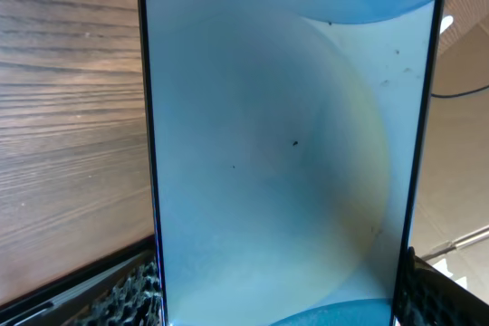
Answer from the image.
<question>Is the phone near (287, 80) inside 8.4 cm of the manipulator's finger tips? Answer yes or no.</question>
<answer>Yes</answer>
